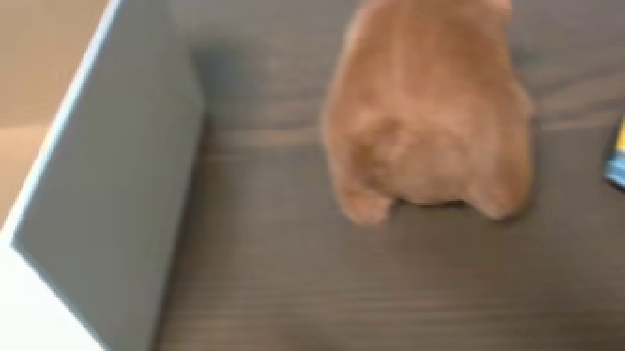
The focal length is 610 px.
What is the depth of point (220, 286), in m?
0.278
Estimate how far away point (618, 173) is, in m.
0.250
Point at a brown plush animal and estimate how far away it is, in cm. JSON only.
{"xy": [428, 104], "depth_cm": 22.6}
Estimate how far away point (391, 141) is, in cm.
24.0
